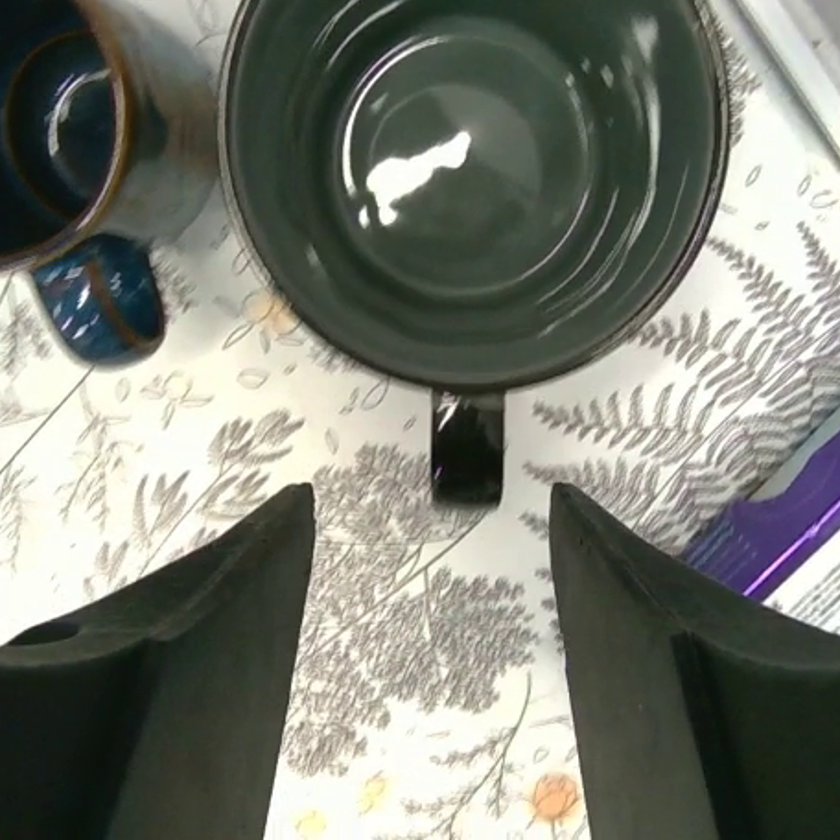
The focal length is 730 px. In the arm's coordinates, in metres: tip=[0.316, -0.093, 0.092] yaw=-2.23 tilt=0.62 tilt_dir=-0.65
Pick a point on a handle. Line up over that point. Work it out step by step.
Handle: at (466, 424)
Where the gripper would land: (431, 486)
Gap right in the image ≈ 0.007 m
Gap up in the image ≈ 0.016 m
Image right, in the arm's axes = (cos(yaw), sin(yaw)) = (cos(-2.23), sin(-2.23)) = (-0.612, -0.790)
Image up, in the arm's axes = (-sin(yaw), cos(yaw)) = (0.790, -0.612)
Move = gap right × image right + gap up × image up = 0.007 × (-0.612, -0.790) + 0.016 × (0.790, -0.612) = (0.008, -0.015) m
New position = tip + move = (0.316, -0.093) + (0.008, -0.015) = (0.324, -0.108) m
Length of the move = √(0.008² + (-0.015)²) = 0.017 m
Already lined up (within 0.02 m)? 0.017 < 0.02, so yes
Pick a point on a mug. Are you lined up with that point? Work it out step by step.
Mug: at (28, 120)
Where the gripper would land: (431, 486)
Gap right in the image ≈ -0.109 m
Gap up in the image ≈ 0.082 m
Image right, in the arm's axes = (cos(yaw), sin(yaw)) = (cos(-2.23), sin(-2.23)) = (-0.612, -0.790)
Image up, in the arm's axes = (-sin(yaw), cos(yaw)) = (0.790, -0.612)
Move = gap right × image right + gap up × image up = -0.109 × (-0.612, -0.790) + 0.082 × (0.790, -0.612) = (0.131, 0.036) m
New position = tip + move = (0.316, -0.093) + (0.131, 0.036) = (0.447, -0.057) m
Length of the move = √(0.131² + 0.036²) = 0.136 m
Lined up (within 0.02 m)? 0.136 ≥ 0.02, so no
